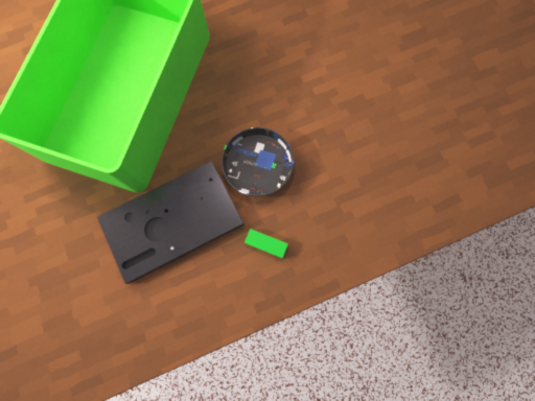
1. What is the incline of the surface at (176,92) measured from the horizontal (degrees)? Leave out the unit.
90
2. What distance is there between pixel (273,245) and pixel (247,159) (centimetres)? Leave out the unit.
15.5
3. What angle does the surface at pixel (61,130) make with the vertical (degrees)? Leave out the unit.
90
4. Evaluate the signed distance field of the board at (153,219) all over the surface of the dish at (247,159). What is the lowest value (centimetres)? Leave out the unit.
0.8
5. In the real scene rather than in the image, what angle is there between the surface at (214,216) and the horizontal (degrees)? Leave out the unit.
0
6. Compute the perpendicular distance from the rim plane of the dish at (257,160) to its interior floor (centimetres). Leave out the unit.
2.1
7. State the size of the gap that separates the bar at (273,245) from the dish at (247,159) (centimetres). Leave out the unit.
5.3
